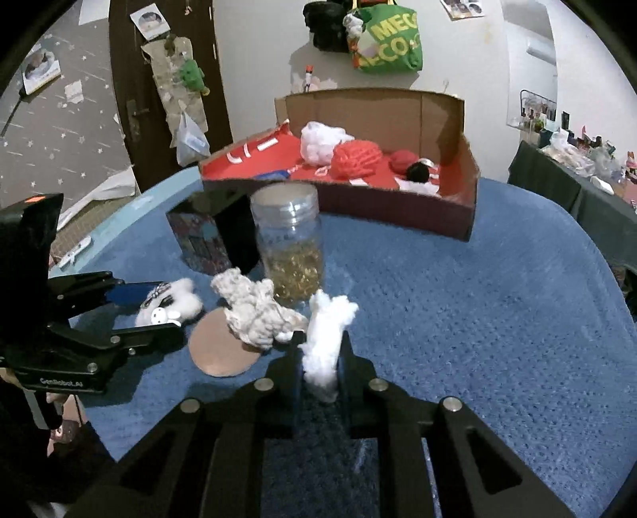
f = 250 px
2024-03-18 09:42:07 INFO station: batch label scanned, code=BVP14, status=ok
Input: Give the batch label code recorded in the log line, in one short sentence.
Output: The batch label code is BVP14.
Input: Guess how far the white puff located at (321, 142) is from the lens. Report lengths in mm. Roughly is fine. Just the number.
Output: 344
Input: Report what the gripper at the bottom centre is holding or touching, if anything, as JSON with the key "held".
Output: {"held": "fluffy white piece of material"}
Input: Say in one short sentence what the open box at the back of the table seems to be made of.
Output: It seems to be made of cardboard.
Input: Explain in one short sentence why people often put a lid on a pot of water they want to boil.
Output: A lid traps heat and steam, so the water boils sooner.
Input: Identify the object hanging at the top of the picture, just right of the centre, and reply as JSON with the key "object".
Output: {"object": "green bag with yellow lettering"}
